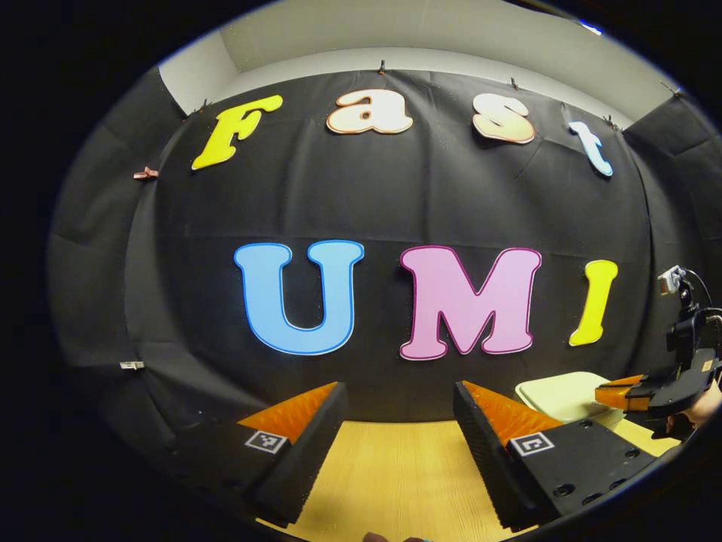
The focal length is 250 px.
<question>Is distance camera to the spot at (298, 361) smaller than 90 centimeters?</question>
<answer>yes</answer>
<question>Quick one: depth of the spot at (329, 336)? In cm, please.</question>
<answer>54.5</answer>
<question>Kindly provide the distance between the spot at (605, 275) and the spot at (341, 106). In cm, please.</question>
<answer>94.4</answer>
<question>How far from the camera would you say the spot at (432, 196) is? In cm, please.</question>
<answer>51.2</answer>
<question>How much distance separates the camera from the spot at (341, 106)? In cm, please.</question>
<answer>54.8</answer>
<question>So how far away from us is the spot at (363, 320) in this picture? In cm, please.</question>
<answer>54.4</answer>
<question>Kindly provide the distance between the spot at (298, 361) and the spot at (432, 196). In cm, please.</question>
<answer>57.0</answer>
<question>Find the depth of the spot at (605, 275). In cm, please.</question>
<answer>41.5</answer>
